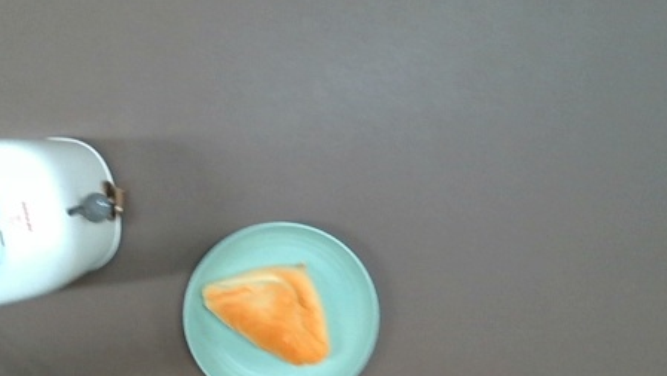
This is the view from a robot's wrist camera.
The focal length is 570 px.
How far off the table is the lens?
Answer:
59.3 centimetres
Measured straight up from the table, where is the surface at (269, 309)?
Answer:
4.6 centimetres
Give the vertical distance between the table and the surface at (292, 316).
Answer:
4.2 centimetres
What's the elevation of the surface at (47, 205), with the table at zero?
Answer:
15.9 centimetres
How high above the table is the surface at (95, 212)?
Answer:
13.5 centimetres
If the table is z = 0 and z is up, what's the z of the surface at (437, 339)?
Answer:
0.0 centimetres
